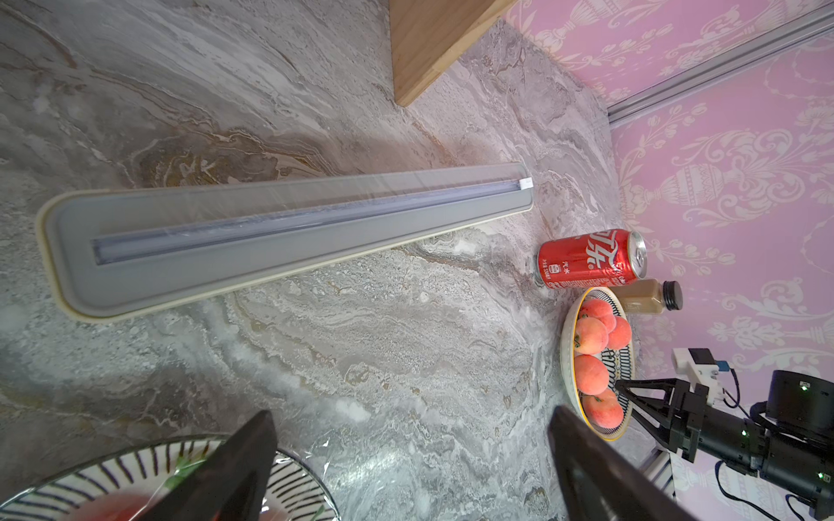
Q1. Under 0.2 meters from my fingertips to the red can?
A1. no

